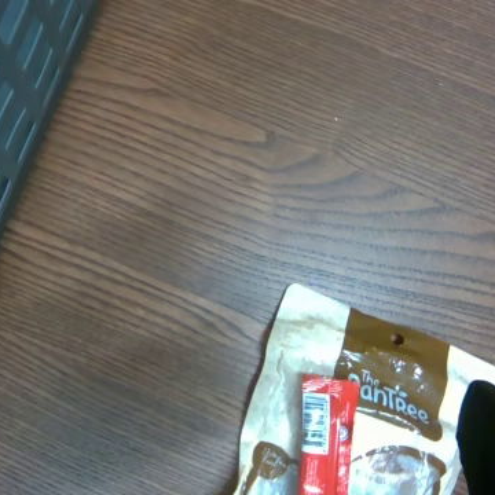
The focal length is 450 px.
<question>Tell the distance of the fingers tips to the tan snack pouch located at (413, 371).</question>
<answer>22.4 cm</answer>
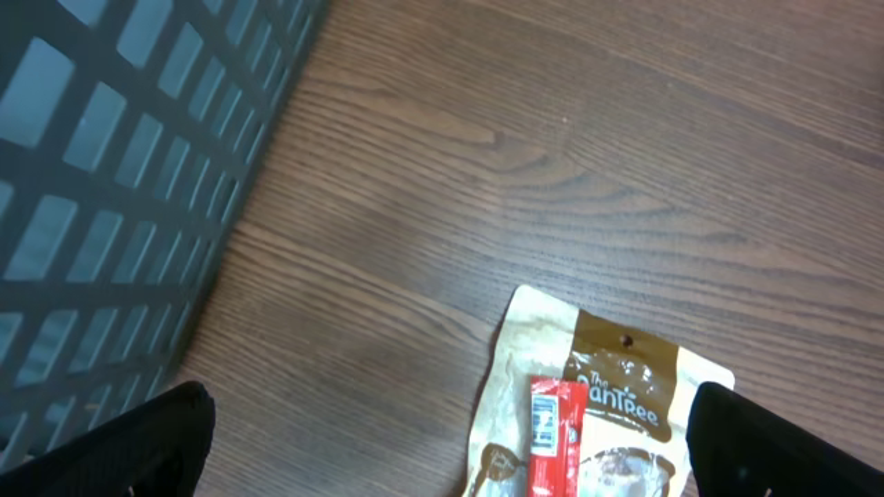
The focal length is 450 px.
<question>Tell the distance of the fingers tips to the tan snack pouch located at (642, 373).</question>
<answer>22.5 cm</answer>
